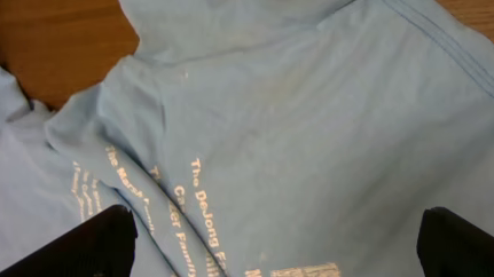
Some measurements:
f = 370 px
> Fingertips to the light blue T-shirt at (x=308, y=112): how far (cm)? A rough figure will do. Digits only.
19
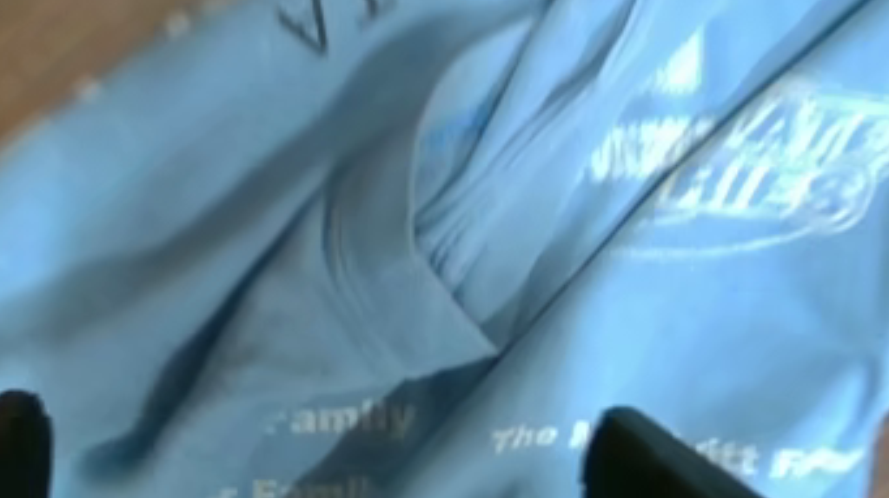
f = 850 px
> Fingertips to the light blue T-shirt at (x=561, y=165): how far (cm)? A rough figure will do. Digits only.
14
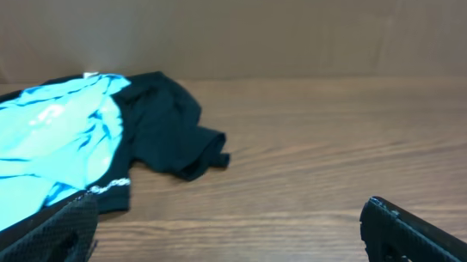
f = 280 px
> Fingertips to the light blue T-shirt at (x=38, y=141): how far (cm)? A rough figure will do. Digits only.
37
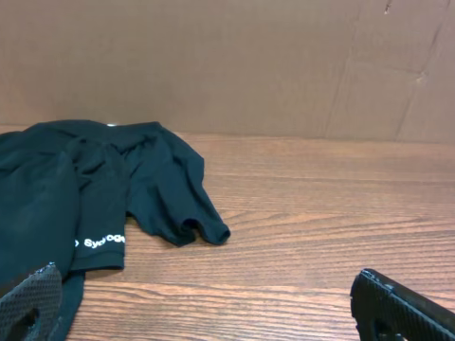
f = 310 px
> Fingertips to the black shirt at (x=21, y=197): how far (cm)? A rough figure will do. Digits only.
36
